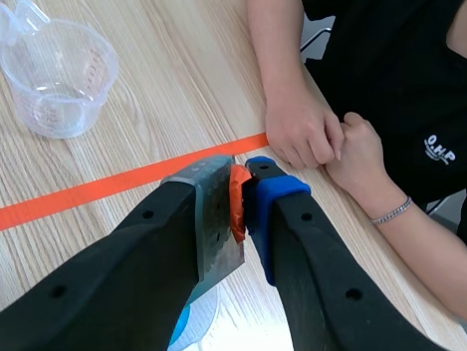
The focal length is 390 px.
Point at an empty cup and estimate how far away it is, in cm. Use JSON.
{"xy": [55, 75], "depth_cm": 40.4}
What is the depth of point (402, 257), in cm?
56.3
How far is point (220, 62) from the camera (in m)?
0.558
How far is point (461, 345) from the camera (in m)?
0.557
